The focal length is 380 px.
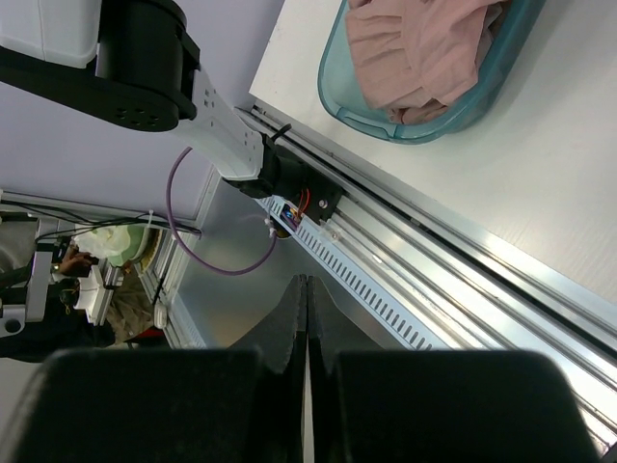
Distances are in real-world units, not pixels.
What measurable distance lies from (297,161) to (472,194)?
0.987 feet

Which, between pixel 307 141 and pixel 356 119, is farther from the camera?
pixel 307 141

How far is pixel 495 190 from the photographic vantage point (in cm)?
41.5

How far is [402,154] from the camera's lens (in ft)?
1.668

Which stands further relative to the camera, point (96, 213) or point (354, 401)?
point (96, 213)

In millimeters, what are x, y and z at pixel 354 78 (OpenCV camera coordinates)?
(56, -209, 501)

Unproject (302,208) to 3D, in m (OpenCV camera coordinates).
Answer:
(-0.017, -0.044, 0.625)

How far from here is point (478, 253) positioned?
42.6 cm

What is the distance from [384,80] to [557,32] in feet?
0.595

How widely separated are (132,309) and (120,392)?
1741 millimetres

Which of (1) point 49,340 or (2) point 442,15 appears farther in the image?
(1) point 49,340

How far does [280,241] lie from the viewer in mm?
673

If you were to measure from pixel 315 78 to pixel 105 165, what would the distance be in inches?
17.61

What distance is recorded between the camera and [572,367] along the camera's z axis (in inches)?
13.56

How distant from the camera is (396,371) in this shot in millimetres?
33

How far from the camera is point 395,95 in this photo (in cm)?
43.7

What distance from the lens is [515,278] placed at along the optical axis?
393 millimetres

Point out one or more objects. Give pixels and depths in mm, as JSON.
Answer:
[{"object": "small red circuit board", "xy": [290, 218], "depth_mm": 659}]
